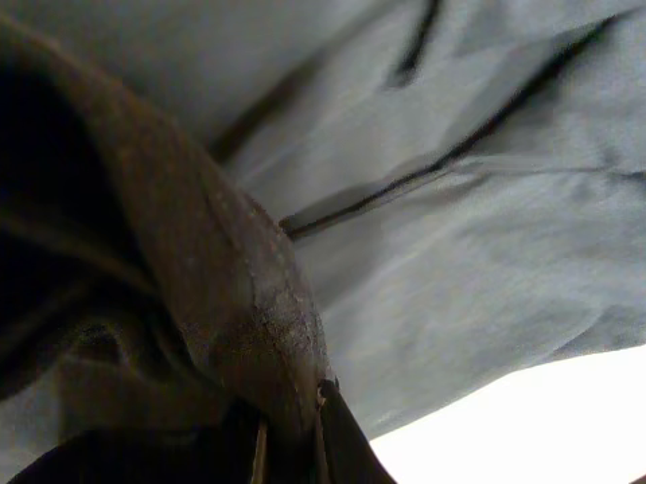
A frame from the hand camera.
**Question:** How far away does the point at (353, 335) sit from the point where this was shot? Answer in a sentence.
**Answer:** It's roughly 18.7 centimeters from the lens.

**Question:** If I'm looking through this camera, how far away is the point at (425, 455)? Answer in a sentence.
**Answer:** Its depth is about 24.6 centimeters.

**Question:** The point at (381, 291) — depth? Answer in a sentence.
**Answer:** I'd estimate 18.1 centimeters.

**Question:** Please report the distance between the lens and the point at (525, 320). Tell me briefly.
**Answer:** Roughly 20.4 centimeters from the viewpoint.

